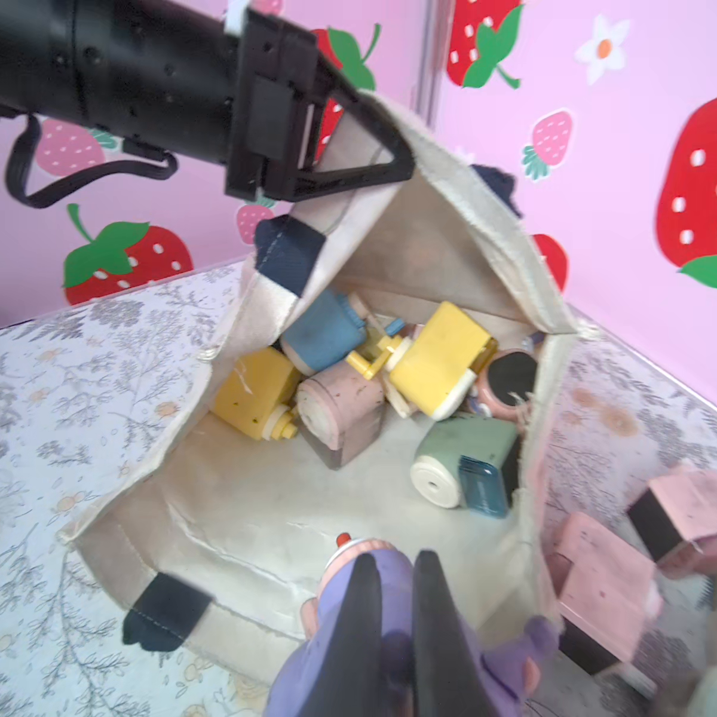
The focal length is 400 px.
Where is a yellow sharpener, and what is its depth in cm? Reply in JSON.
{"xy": [251, 404], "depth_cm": 37.2}
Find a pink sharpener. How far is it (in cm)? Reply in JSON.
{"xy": [696, 524], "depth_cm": 31.6}
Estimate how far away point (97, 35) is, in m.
0.155
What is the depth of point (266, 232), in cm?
22.5
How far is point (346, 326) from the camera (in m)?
0.357
